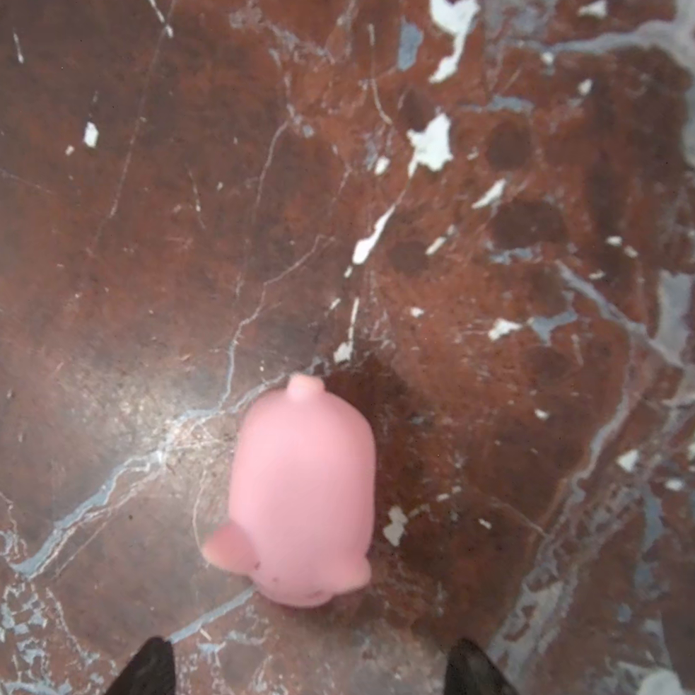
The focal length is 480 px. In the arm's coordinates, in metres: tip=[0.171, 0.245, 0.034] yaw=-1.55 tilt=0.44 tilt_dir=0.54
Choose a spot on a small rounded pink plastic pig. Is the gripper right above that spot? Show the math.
Small rounded pink plastic pig: pixel (295, 538)
Where the gripper would land: (322, 590)
Gap right in the image ≈ -0.001 m
Gap up in the image ≈ 0.022 m
Image right, in the arm's axes = (cos(yaw), sin(yaw)) = (cos(-1.55), sin(-1.55)) = (0.021, -1.000)
Image up, in the arm's axes = (-sin(yaw), cos(yaw)) = (1.000, 0.021)
Move = gap right × image right + gap up × image up = -0.001 × (0.021, -1.000) + 0.022 × (1.000, 0.021) = (0.022, 0.001) m
Goal = tip + move = (0.171, 0.245) + (0.022, 0.001) = (0.193, 0.246) m
Distance to move = √(0.022² + 0.001²) = 0.022 m
Lined up (within 0.02 m)? 0.022 ≥ 0.02, so no
